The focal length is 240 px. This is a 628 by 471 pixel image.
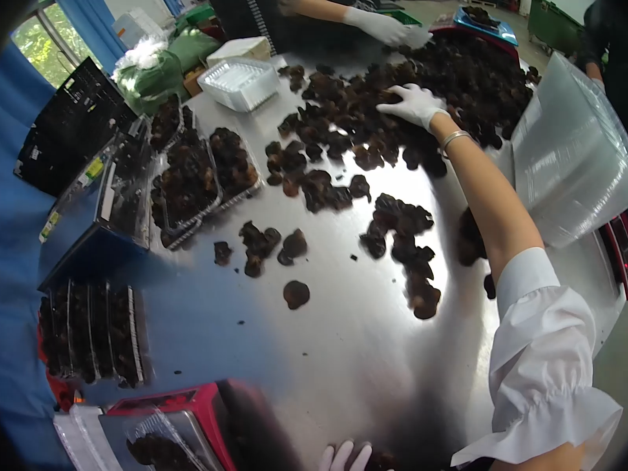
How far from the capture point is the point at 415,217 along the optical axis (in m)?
0.327

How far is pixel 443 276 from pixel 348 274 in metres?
0.148

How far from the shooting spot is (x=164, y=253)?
426mm

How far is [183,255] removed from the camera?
1.356 feet

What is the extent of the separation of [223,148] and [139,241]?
268 millimetres

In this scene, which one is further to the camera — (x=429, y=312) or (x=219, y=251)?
(x=219, y=251)

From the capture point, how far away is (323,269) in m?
0.345

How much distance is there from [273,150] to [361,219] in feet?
0.703

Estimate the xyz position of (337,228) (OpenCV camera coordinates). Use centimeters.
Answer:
(3.6, -1.1, 36.4)

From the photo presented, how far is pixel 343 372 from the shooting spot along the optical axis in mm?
290

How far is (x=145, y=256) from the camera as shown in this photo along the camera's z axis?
1.429 ft

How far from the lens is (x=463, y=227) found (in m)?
0.319

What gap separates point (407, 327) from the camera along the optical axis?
290 mm

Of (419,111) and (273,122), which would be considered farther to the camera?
(273,122)

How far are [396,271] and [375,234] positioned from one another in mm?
60

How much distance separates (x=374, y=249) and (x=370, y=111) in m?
0.270

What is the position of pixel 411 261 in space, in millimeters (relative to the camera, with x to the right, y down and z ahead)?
(130, 34, 305)

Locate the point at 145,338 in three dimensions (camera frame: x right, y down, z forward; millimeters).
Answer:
(-347, 208, 371)

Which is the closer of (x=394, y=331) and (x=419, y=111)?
(x=394, y=331)

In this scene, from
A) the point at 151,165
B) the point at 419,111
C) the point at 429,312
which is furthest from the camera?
the point at 151,165

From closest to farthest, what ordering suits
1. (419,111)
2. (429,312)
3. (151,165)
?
(429,312) < (419,111) < (151,165)

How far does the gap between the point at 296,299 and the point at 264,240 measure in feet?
0.340

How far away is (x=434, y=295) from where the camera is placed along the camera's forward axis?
0.943 ft
